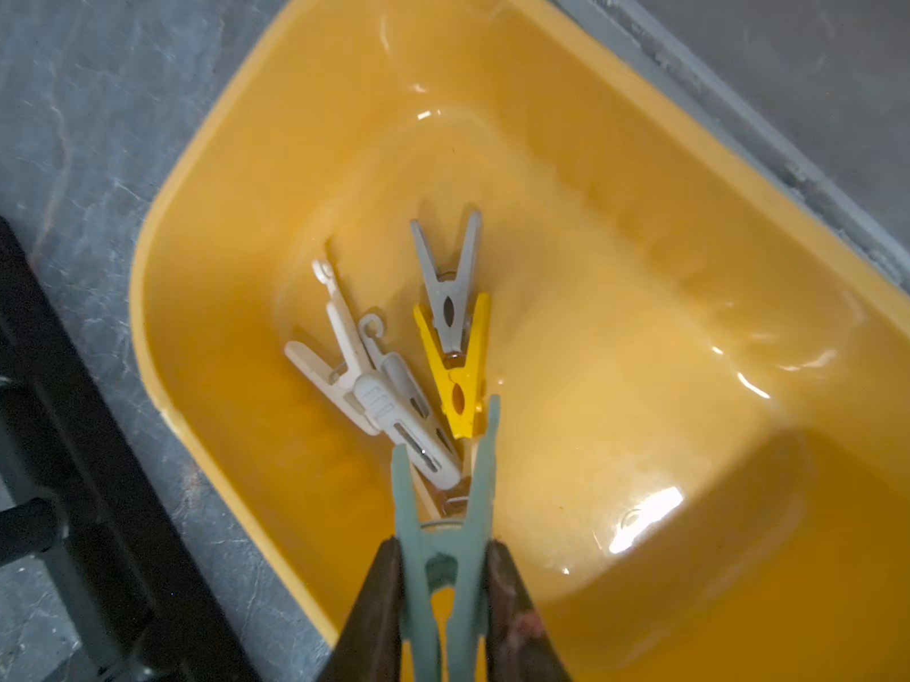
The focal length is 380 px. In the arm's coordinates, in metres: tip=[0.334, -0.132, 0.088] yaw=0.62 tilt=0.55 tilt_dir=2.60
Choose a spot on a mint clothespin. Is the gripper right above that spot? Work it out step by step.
Mint clothespin: at (475, 540)
Going straight down, the gripper lands at: (453, 559)
Error right in the picture ~ 0.005 m
Error up in the picture ~ 0.006 m
Picture right, in the arm's axes = (cos(yaw), sin(yaw)) = (cos(0.62), sin(0.62)) = (0.814, 0.581)
Picture up, in the arm's axes = (-sin(yaw), cos(yaw)) = (-0.581, 0.814)
Move = error right * picture right + error up * picture up = 0.005 * (0.814, 0.581) + 0.006 * (-0.581, 0.814) = (0.001, 0.008) m
Goal = tip + move = (0.334, -0.132) + (0.001, 0.008) = (0.335, -0.124) m
Distance to move = sqrt(0.001**2 + 0.008**2) = 0.008 m
Lined up (within 0.02 m)? 0.008 < 0.02, so yes
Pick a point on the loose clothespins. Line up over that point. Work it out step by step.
Loose clothespins: at (452, 354)
Going straight down, the gripper lands at: (453, 559)
Error right in the picture ~ -0.016 m
Error up in the picture ~ 0.048 m
Picture right, in the arm's axes = (cos(yaw), sin(yaw)) = (cos(0.62), sin(0.62)) = (0.814, 0.581)
Picture up, in the arm's axes = (-sin(yaw), cos(yaw)) = (-0.581, 0.814)
Move = error right * picture right + error up * picture up = -0.016 * (0.814, 0.581) + 0.048 * (-0.581, 0.814) = (-0.041, 0.030) m
Goal = tip + move = (0.334, -0.132) + (-0.041, 0.030) = (0.293, -0.102) m
Distance to move = sqrt((-0.041)**2 + 0.030**2) = 0.051 m
Already lined up (within 0.02 m)? 0.051 >= 0.02, so no
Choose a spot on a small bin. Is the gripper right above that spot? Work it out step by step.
Small bin: at (178, 248)
Going straight down, the gripper lands at: (453, 559)
Error right in the picture ~ -0.109 m
Error up in the picture ~ 0.084 m
Picture right, in the arm's axes = (cos(yaw), sin(yaw)) = (cos(0.62), sin(0.62)) = (0.814, 0.581)
Picture up, in the arm's axes = (-sin(yaw), cos(yaw)) = (-0.581, 0.814)
Move = error right * picture right + error up * picture up = -0.109 * (0.814, 0.581) + 0.084 * (-0.581, 0.814) = (-0.138, 0.005) m
Goal = tip + move = (0.334, -0.132) + (-0.138, 0.005) = (0.196, -0.127) m
Distance to move = sqrt((-0.138)**2 + 0.005**2) = 0.138 m
Lined up (within 0.02 m)? 0.138 >= 0.02, so no
